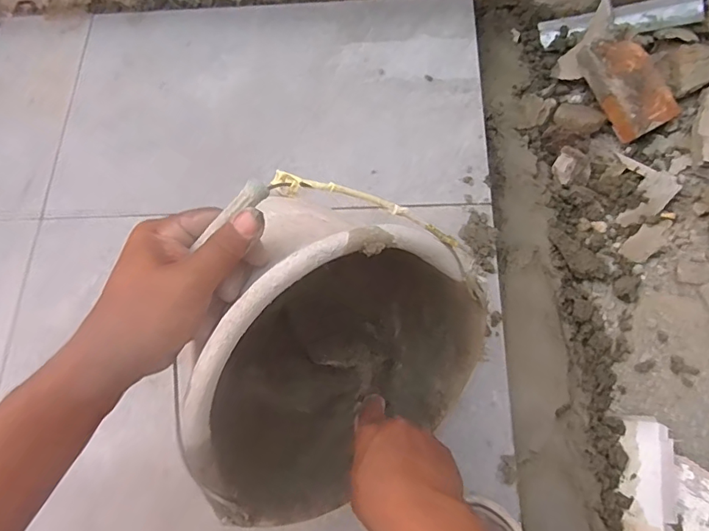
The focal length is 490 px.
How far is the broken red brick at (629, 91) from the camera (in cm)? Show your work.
Edge pixels: (599, 40), (650, 131)
True size ≈ 14.8 cm
Size in the image = √((650 - 599)² + (131 - 40)²) = 104 px
Depth = focal length · true size / size in the image = 490 · 14.8 / 104 = 69.7 cm
